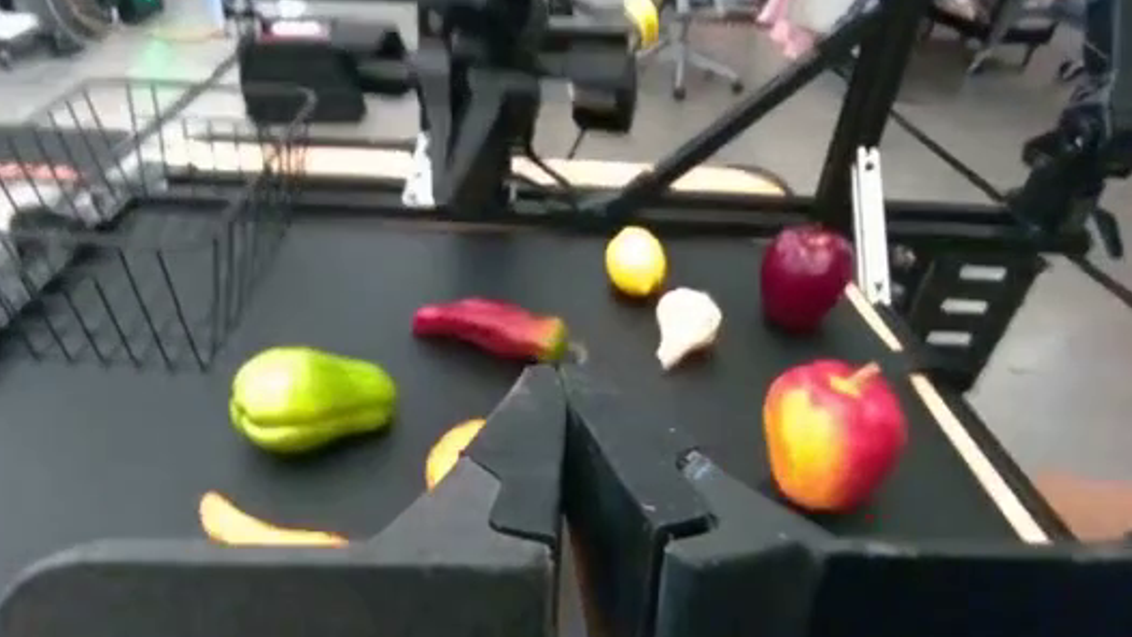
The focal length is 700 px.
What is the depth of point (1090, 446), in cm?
172.4
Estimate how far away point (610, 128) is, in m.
0.425
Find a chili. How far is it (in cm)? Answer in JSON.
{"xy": [487, 332], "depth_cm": 53.3}
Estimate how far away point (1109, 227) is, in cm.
71.0
